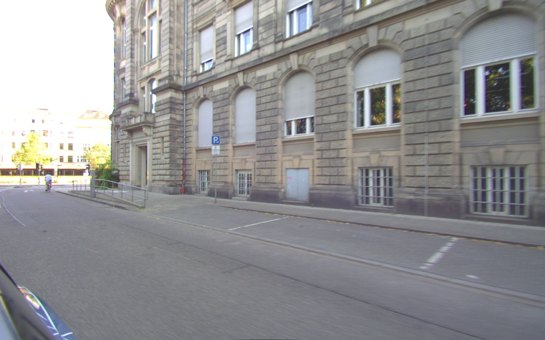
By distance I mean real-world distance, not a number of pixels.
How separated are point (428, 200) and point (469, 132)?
2333 millimetres

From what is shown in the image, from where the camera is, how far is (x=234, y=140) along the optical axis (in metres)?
15.6

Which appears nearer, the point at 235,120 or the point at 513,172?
the point at 513,172

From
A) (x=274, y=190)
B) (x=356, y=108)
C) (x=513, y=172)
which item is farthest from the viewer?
(x=274, y=190)

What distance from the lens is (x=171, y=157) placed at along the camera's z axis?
57.8 ft

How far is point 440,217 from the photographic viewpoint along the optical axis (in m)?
8.70

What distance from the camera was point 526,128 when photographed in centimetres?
770

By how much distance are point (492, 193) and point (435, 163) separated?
164cm

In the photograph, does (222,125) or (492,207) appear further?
(222,125)

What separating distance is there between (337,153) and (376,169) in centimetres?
156

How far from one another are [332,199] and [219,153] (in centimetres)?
585

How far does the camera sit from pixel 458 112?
28.2ft

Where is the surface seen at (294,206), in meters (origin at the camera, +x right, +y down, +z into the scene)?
(1.15, 1.57, 12.28)

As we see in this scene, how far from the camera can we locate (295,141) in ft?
41.7

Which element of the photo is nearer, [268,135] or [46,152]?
[268,135]

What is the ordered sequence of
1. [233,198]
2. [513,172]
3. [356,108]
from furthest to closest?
[233,198]
[356,108]
[513,172]

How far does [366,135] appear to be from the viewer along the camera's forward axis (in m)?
10.6

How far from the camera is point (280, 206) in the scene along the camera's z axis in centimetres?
1248

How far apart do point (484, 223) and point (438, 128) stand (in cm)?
294

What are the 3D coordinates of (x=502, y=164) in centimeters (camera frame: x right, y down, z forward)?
(650, -12, 784)

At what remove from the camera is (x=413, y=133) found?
9315mm

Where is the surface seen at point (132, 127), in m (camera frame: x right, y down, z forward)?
(-9.35, -2.80, 19.59)

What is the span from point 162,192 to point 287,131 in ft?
30.7
